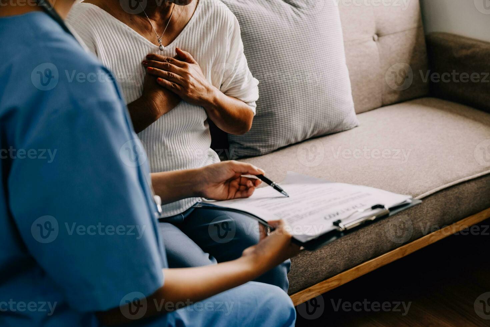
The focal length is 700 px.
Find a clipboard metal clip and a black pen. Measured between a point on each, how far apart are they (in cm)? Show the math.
Clipboard metal clip: pixel (362, 219), depth ≈ 91.8 cm
Black pen: pixel (272, 184), depth ≈ 108.4 cm
Offset in the image plane ≈ 11.9 cm
Depth offset = 108.4 - 91.8 = 16.6 cm
Total distance = √(offset in the image plane² + depth offset²) = √(11.9² + 16.6²) = 20.4 cm
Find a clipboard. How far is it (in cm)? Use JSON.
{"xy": [338, 224], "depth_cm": 89.8}
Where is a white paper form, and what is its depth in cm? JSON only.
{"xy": [312, 204], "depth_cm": 98.5}
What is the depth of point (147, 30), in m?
1.263
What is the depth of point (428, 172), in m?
1.477
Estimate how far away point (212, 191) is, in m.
1.119
